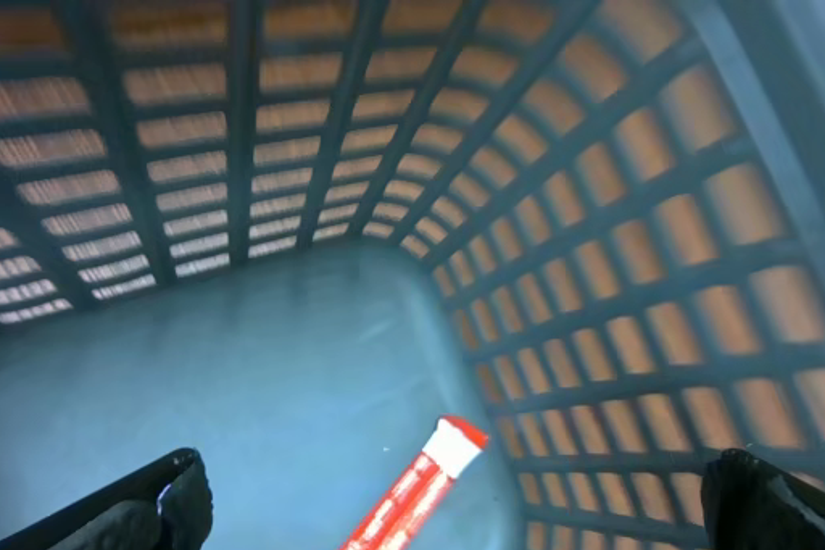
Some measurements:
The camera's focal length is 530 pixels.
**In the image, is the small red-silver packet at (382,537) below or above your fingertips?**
In the image, the small red-silver packet at (382,537) is below the fingertips.

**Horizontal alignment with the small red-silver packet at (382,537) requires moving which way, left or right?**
Pretty sure it's left.

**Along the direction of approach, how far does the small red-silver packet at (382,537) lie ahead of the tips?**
The small red-silver packet at (382,537): 130 mm.

